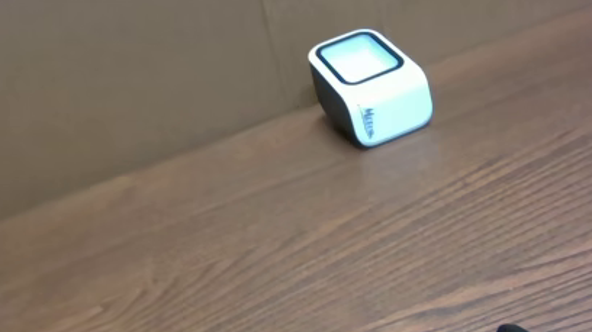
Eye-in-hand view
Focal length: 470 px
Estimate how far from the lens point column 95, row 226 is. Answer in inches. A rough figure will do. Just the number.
20
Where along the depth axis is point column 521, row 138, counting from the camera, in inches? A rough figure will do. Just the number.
18
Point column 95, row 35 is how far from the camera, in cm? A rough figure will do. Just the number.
55
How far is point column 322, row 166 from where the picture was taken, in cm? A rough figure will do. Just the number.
50
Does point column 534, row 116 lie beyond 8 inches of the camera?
Yes.
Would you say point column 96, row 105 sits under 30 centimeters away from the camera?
No.
